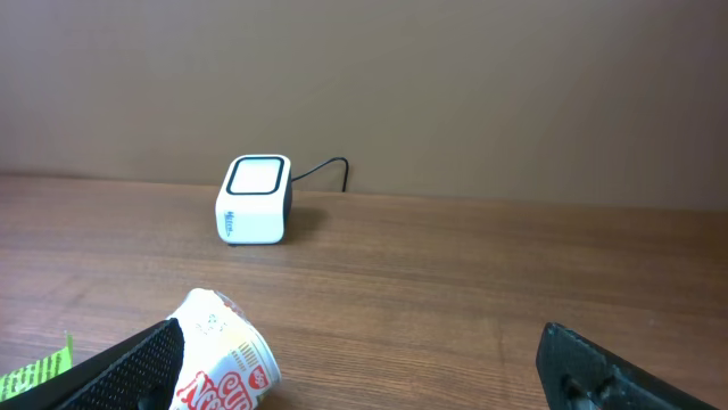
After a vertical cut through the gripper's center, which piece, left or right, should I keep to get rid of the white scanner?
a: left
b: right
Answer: b
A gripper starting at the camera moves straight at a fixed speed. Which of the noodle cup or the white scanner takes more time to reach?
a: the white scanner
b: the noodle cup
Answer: a
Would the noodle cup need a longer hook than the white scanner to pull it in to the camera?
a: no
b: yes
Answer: a
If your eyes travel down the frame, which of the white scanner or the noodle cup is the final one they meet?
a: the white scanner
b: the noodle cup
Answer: b
